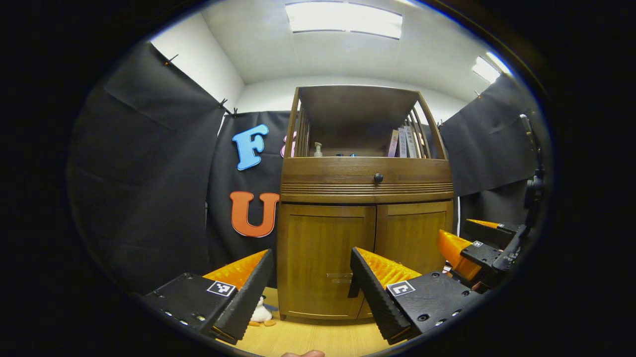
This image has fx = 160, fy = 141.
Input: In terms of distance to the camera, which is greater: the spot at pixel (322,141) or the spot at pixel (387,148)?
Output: spot at pixel (322,141)
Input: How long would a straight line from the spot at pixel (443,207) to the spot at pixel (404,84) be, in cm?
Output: 207.0
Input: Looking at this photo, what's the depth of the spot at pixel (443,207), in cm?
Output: 34.5
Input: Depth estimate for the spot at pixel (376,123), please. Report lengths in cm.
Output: 76.6
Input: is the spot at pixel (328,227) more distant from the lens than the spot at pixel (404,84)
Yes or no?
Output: No.
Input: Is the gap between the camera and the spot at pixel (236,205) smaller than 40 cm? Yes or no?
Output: No.
